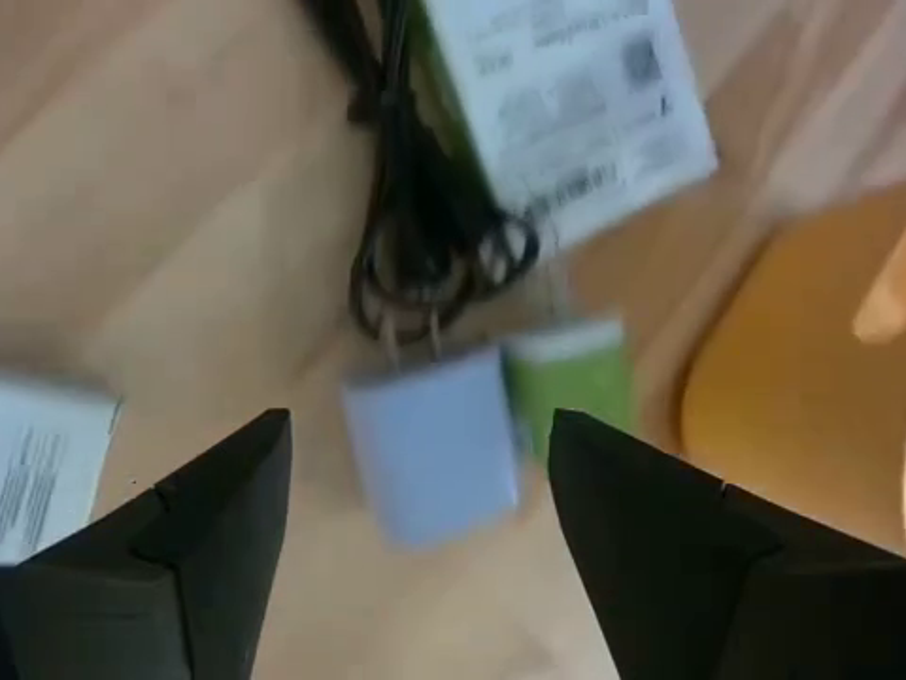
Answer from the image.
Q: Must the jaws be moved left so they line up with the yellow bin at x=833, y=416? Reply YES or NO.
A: NO.
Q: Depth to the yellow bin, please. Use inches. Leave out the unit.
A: 6.2
